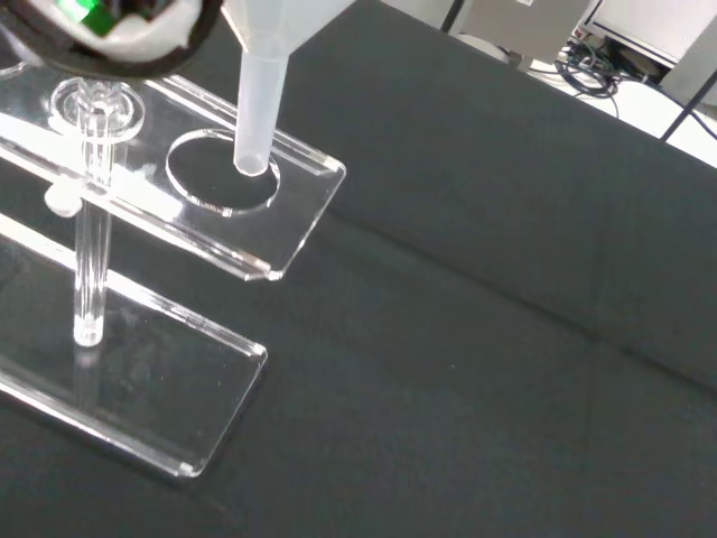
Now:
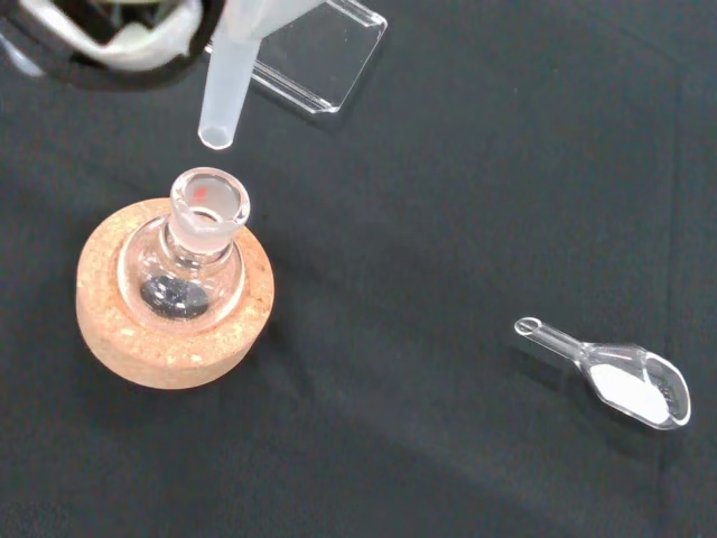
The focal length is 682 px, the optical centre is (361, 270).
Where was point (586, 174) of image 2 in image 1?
[481, 495]
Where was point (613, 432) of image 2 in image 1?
out of view
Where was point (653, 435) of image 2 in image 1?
out of view
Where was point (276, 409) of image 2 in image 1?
out of view
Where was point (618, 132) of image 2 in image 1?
[520, 433]
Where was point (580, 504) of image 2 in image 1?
out of view
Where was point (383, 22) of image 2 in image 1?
[267, 346]
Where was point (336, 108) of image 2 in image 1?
[202, 465]
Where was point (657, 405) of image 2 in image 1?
out of view
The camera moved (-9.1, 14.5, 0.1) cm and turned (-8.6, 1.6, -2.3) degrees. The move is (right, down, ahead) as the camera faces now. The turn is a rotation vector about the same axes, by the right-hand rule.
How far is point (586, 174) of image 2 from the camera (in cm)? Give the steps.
Same point in image 1: (481, 495)
Lens distortion: small
Corrected for the turn = (481, 495) rotated by (8.6, -1.6, 2.3) degrees = (451, 389)
Disparity in y = 389 - 174 = 215 px
Pixels from centre = 389 - 270 = 119 px
Depth = (focal length * move down - pixels from centre * move ahead) / disparity = (682 * 14.5 - 119 * 0.1) / 215 = (9889 - 11.9) / 215 = 9877.1 / 215 = 45.9 cm
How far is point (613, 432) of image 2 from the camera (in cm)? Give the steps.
Same point in image 1: out of view, so can't triangulate
Depth by eye: about 36.9 cm
